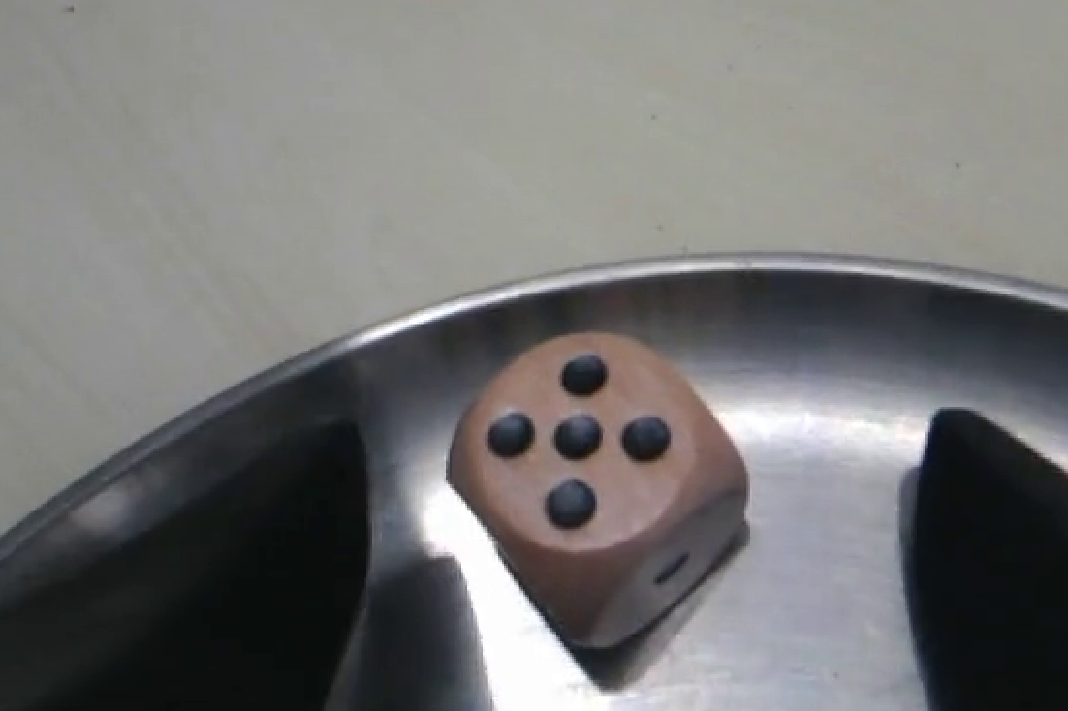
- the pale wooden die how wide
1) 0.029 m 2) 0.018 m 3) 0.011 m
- 1
